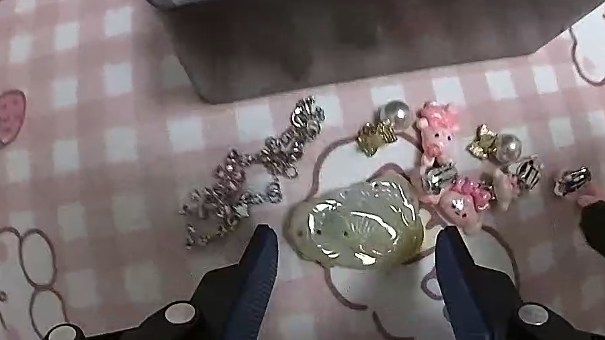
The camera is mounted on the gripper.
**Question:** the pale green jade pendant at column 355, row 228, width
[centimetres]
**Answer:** Approx. 2.9 cm

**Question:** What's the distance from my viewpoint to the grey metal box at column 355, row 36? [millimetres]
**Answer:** Approx. 109 mm

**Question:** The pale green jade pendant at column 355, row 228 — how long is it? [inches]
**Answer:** Approx. 1.7 in

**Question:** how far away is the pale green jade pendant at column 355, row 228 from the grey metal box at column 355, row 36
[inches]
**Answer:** Approx. 2.4 in

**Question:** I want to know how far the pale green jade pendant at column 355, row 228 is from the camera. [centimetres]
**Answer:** Approx. 13.1 cm

